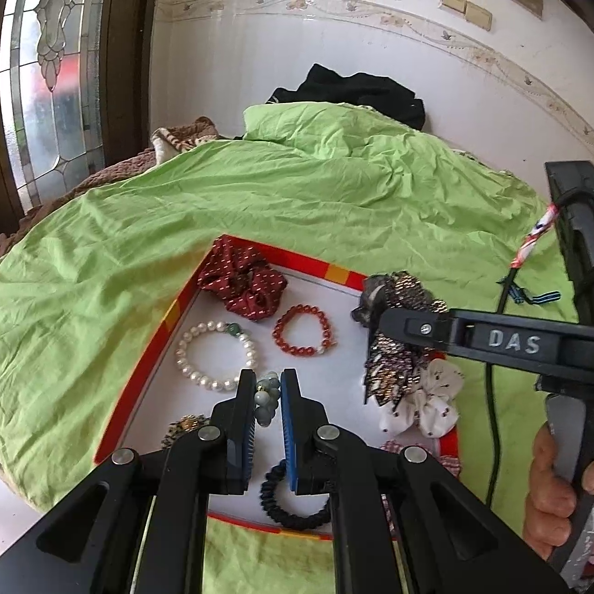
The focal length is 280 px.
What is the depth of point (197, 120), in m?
0.651
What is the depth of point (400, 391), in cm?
16.5
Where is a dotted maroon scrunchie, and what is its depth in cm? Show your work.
Pixel: (237, 272)
Opposite edges: (205, 263), (280, 296)
Apparent size = sqrt((280 - 205)^2 + (296 - 263)^2) = 82 px
Physical size ≈ 8.0 cm
Depth = focal length * physical size / apparent size = 280 * 8.0 / 82 = 27.3 cm
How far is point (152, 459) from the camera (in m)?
0.070
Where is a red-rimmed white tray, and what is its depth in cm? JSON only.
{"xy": [157, 396], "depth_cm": 19.8}
